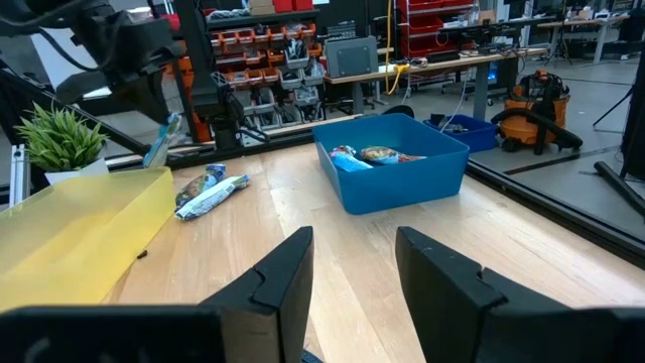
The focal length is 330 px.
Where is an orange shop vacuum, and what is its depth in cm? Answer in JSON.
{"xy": [531, 119], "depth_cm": 234.6}
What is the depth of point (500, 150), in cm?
259.1
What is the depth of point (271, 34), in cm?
194.4
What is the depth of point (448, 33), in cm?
344.6
